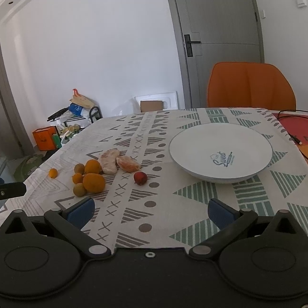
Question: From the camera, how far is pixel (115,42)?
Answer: 157.4 centimetres

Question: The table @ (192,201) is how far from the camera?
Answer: 26.9 centimetres

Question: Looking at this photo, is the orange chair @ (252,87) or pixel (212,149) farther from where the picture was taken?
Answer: The orange chair @ (252,87)

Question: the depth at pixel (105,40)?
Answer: 157.4 centimetres

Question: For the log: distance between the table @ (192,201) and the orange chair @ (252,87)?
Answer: 77.6 centimetres

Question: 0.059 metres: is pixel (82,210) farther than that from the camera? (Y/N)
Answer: Y

